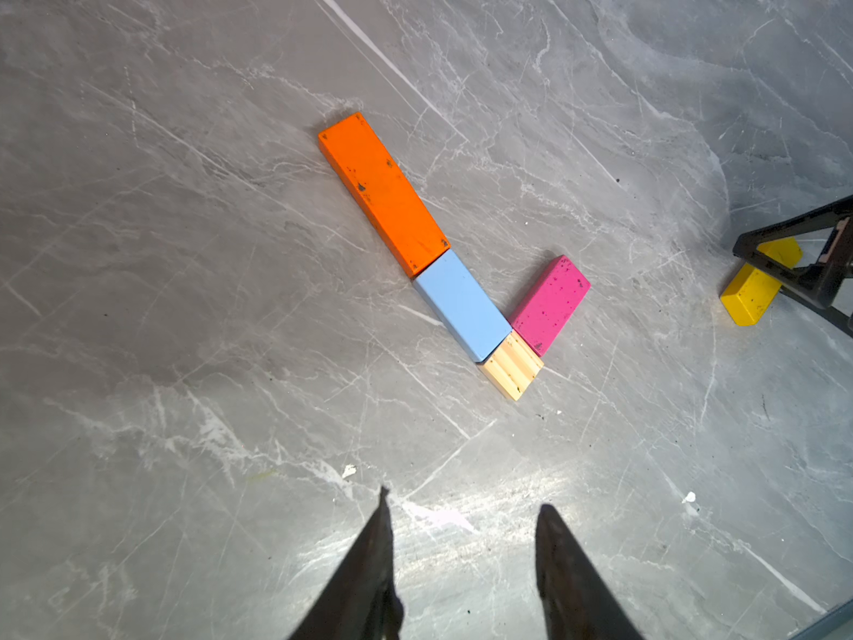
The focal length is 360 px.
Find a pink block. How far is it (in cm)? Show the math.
Position in the image: (548, 303)
Endpoints: (523, 340), (576, 268)
Apparent span = √((576 - 523)² + (340 - 268)²) = 89 px
True span ≈ 5.9 cm
Distance from the camera = focal length × true span / apparent span = 360 × 5.9 / 89 = 23.9 cm
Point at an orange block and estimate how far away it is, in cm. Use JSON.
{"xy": [384, 195], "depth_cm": 20.7}
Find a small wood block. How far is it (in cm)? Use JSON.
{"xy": [512, 364], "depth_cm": 22.1}
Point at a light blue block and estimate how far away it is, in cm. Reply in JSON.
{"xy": [461, 303], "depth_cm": 21.4}
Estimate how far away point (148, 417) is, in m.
0.175
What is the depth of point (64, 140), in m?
0.175
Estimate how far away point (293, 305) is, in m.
0.200
